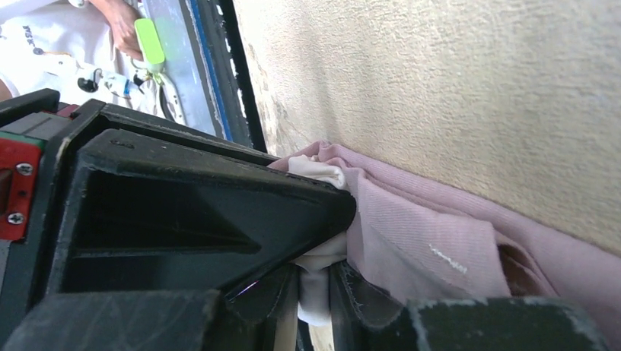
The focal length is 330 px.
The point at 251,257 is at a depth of 102 mm.
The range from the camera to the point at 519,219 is 63 mm.
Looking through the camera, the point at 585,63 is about 46 mm away.
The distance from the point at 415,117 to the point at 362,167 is 31 mm.
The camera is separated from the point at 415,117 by 81 mm.
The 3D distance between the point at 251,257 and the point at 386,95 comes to 62 mm.
